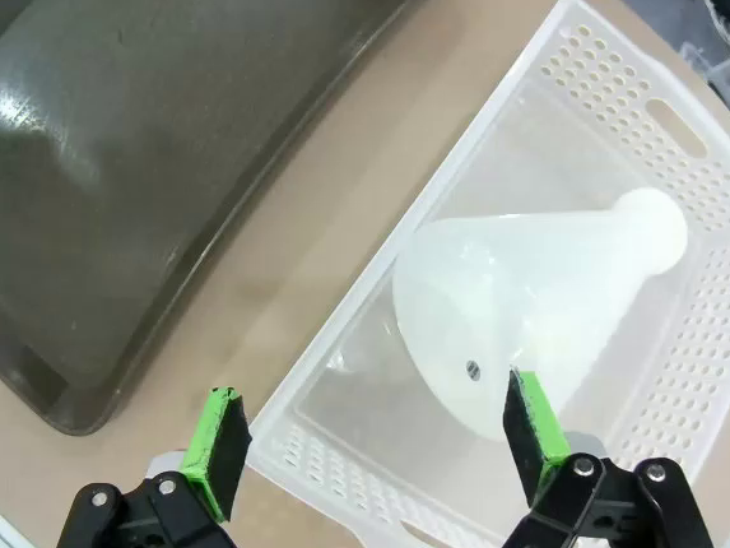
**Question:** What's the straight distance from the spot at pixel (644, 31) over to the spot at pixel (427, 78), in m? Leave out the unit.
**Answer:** 0.22

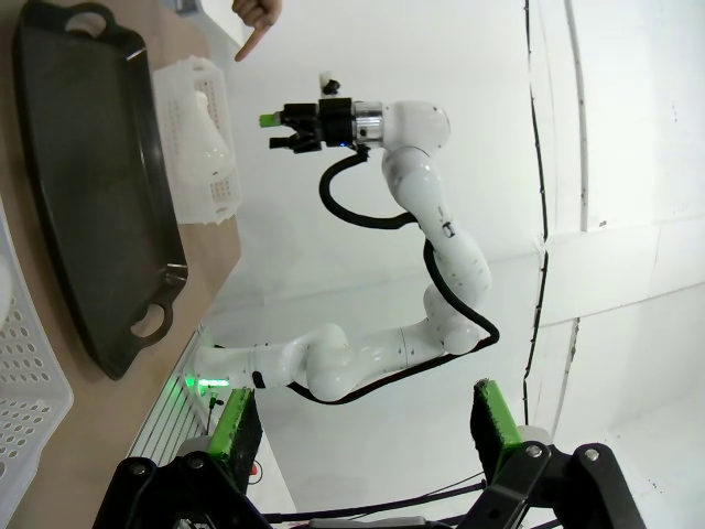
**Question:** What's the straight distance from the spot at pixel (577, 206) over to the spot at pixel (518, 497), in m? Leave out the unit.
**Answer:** 2.05

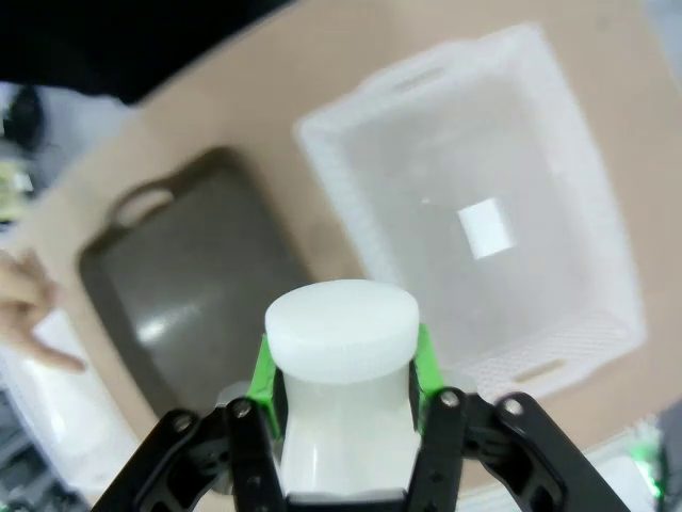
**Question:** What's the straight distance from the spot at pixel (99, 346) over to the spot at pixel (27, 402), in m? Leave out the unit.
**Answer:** 0.23

